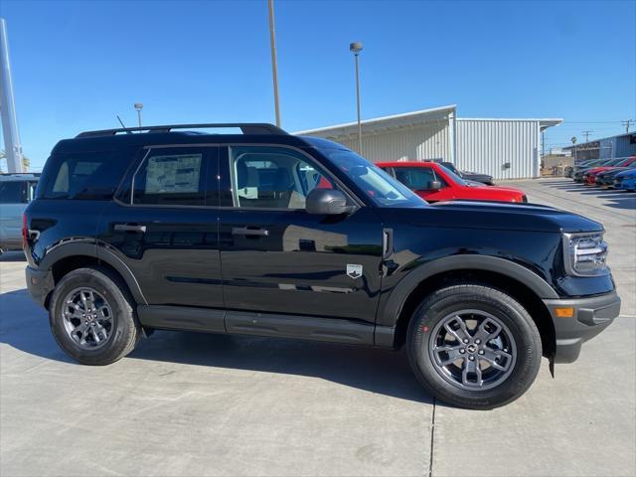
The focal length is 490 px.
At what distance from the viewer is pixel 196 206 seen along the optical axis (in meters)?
3.97

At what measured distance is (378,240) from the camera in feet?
11.4

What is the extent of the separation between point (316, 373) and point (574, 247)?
221cm

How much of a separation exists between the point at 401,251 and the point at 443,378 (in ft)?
3.11

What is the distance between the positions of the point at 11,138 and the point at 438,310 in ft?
51.8

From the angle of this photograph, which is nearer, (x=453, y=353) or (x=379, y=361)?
(x=453, y=353)

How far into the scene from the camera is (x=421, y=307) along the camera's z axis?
3.45 meters

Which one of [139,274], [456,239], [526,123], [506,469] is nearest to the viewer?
[506,469]

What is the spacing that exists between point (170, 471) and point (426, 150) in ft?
121

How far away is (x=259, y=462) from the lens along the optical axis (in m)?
2.88

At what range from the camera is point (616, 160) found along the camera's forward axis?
33.6 metres

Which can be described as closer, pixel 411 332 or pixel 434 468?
pixel 434 468

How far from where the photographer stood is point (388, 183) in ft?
13.9

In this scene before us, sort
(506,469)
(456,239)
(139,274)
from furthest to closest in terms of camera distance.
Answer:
(139,274)
(456,239)
(506,469)

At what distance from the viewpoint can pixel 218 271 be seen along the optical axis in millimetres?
3867

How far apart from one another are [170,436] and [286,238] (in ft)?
5.09

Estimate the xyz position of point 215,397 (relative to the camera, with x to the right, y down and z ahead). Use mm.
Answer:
(-783, 1207, 3727)

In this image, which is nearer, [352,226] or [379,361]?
[352,226]

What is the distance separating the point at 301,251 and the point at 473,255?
1209mm

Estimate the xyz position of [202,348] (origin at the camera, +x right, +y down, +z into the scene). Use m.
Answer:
(-1.15, 1.09, 4.86)

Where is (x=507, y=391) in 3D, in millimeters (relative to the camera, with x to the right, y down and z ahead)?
(1295, 1044, 3348)

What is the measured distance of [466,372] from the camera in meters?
3.46

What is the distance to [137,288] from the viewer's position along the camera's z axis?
4.15 metres
